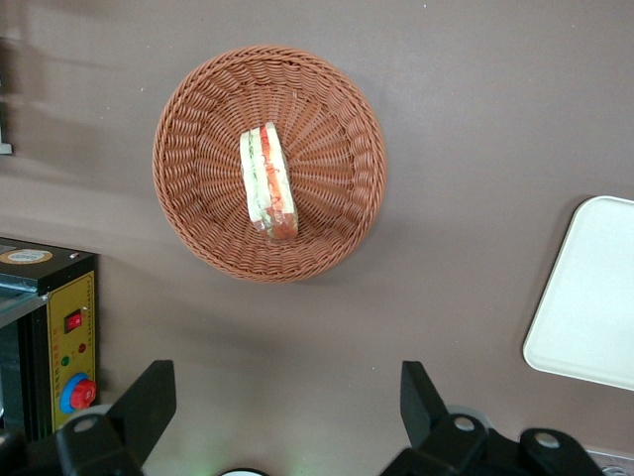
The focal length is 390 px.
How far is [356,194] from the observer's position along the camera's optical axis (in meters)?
0.510

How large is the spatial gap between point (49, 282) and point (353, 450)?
0.523m

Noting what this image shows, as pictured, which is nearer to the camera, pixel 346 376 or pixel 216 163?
pixel 216 163

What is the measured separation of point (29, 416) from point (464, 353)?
61.7 cm

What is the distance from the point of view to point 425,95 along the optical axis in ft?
1.612

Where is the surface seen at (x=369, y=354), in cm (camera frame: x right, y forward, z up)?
(7.6, 59.3, -17.2)

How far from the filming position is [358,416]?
0.623 m

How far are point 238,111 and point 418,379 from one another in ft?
1.497

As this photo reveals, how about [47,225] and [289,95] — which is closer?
[289,95]

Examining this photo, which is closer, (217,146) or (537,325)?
(217,146)

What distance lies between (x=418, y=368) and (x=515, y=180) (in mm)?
454

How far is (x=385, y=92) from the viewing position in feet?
1.621

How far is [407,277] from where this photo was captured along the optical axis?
1.824 feet

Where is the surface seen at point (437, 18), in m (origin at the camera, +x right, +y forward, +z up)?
(0.144, 0.468, 0.276)

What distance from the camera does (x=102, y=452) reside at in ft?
0.303

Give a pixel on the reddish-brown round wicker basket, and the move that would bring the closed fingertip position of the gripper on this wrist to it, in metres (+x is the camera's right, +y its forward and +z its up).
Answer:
(189,128), offset (-0.157, 0.336, 0.202)

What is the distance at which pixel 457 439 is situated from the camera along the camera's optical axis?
0.097 meters

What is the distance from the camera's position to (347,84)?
449 mm
